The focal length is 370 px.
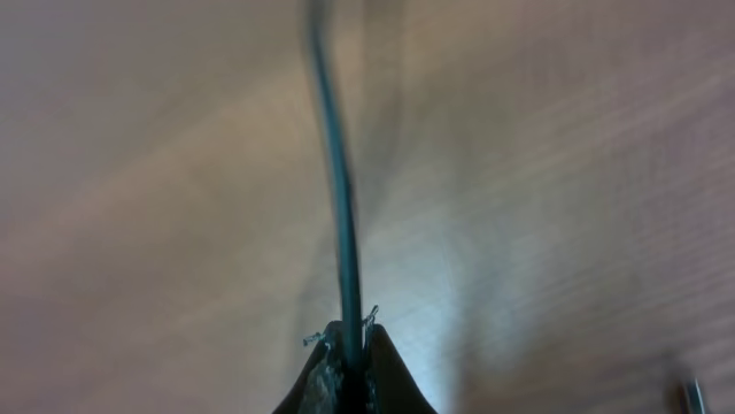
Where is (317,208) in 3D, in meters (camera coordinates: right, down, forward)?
(-0.031, 0.002, 0.246)

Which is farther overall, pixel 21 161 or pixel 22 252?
pixel 22 252

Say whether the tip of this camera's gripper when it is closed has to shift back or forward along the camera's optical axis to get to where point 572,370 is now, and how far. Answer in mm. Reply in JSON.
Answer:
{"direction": "forward", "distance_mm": 75}

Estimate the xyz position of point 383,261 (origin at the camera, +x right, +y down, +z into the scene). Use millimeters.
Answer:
(11, 33, 218)

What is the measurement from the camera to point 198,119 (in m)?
0.30

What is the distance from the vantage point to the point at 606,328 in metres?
0.17

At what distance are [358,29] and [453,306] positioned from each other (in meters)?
0.21

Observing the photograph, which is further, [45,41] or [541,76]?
[45,41]

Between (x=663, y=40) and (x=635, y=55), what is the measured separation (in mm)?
16

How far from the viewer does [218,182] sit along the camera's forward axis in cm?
28.4

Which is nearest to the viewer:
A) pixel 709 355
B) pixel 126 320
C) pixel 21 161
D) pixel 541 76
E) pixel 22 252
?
pixel 709 355

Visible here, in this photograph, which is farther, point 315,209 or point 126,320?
point 126,320

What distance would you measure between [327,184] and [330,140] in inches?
1.31

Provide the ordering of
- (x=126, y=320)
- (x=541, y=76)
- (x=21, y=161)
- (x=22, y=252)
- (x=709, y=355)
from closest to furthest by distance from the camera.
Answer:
(x=709, y=355), (x=541, y=76), (x=126, y=320), (x=21, y=161), (x=22, y=252)

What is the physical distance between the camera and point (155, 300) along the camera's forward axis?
10.49 inches

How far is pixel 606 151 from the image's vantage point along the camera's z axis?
0.20 meters

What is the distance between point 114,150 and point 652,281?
37.5 cm

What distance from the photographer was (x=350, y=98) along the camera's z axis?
26.8 cm

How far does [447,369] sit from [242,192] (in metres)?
0.18

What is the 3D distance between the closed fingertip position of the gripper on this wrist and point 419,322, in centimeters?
11.3

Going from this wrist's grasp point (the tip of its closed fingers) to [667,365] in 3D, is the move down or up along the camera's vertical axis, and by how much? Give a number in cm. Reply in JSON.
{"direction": "down", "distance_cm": 3.4}

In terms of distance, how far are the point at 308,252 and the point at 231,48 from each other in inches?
6.22

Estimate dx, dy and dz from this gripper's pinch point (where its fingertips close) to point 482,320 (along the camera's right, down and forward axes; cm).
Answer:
(6.1, 2.4, 9.5)

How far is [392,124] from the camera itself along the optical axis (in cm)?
24.9

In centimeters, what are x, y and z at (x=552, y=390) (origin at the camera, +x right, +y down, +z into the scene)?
(8.7, 8.5, 17.0)

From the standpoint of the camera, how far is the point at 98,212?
320mm

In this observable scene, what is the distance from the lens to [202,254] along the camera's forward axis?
266 millimetres
